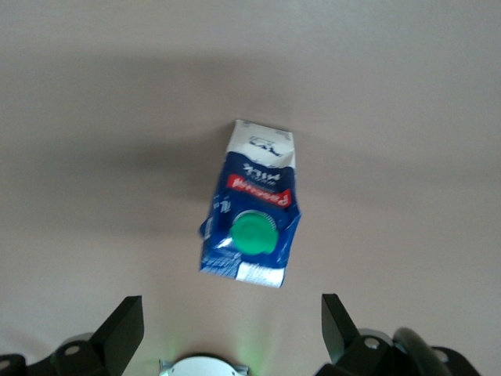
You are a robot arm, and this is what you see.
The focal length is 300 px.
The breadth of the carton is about 7 centimeters.
